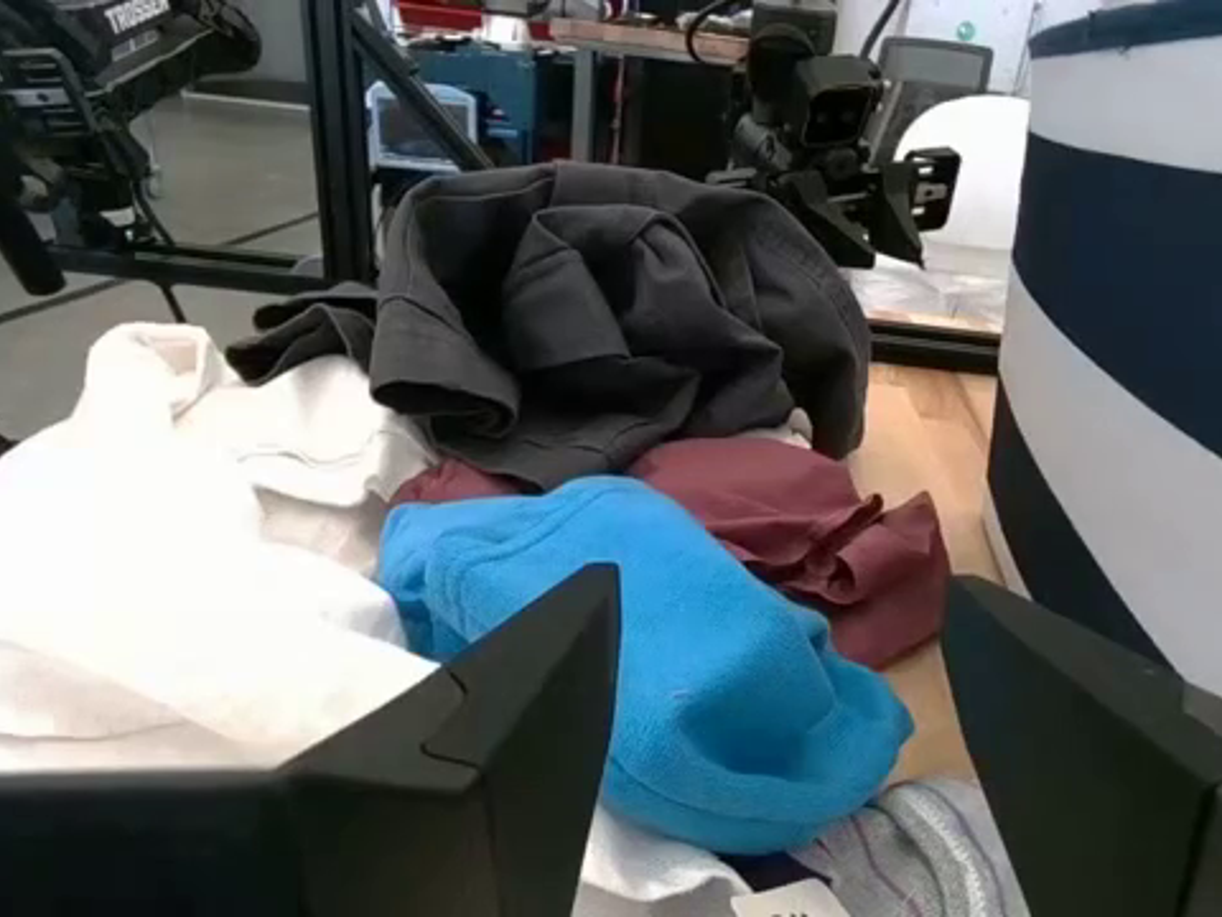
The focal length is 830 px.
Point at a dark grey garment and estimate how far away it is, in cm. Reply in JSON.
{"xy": [612, 314], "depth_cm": 43.5}
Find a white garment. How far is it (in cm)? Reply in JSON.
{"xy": [126, 638], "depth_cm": 24.6}
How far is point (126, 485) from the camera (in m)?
0.31
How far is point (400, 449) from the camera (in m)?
0.38
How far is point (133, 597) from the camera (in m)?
0.26
